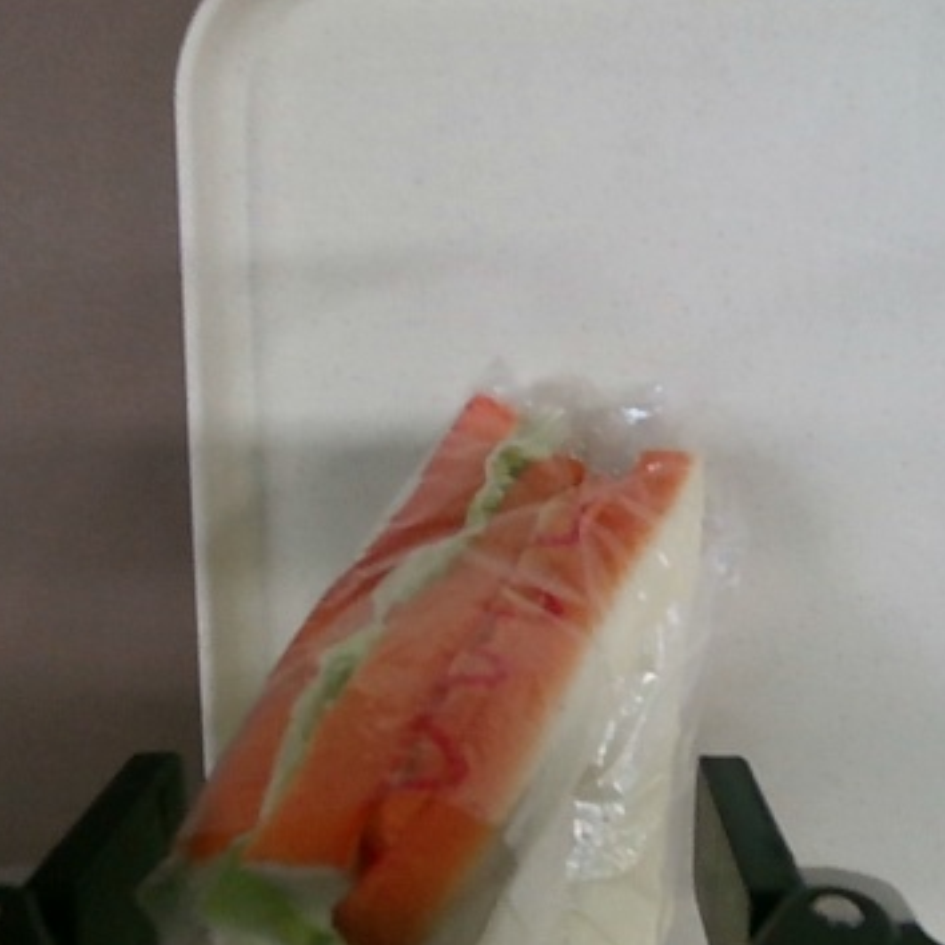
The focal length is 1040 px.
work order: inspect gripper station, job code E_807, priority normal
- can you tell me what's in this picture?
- a sandwich-like item in clear plastic wrap sits on an off-white tray, with the dark jaws of a gripper on either side of it.
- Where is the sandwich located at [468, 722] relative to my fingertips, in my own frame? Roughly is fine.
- 5 mm right, 22 mm up, 25 mm back
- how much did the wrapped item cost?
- i can't tell the price from the photo.
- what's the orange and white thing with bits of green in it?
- it looks like a sandwich wrapped in clear plastic.
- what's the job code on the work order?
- the job code is E_807.
